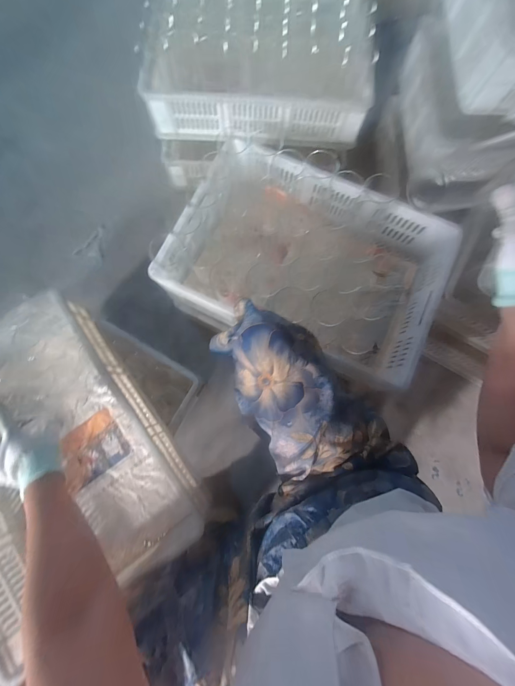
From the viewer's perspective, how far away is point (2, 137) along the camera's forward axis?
1.19m

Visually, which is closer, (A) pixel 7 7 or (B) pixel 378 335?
(B) pixel 378 335

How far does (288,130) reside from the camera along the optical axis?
748mm

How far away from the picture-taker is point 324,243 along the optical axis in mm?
663

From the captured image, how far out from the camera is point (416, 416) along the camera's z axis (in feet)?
2.70

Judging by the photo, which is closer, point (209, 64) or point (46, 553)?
point (46, 553)

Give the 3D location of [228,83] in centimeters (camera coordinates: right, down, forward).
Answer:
(-7.3, -66.0, 67.5)

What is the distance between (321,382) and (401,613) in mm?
272

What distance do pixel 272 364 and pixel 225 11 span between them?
2.900ft

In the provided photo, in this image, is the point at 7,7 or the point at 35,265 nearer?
the point at 35,265

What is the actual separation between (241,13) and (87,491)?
3.919ft

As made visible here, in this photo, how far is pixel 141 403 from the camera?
0.60 m

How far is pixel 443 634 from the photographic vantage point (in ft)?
0.47

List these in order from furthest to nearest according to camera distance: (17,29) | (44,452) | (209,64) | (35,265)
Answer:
(17,29), (35,265), (209,64), (44,452)

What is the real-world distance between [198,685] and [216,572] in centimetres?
11.9

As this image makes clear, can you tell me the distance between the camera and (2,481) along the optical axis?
1.393 ft

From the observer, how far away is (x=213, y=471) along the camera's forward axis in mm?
771

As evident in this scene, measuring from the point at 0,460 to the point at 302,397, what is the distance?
0.48 meters

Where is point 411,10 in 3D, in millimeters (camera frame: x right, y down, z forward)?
(661, -1429, 1140)

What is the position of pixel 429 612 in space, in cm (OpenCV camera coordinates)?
(9.8, 15.4, 15.1)

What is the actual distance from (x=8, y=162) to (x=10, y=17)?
77.8cm

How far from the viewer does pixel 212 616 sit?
1.301ft

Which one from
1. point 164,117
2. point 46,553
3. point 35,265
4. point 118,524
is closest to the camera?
point 46,553
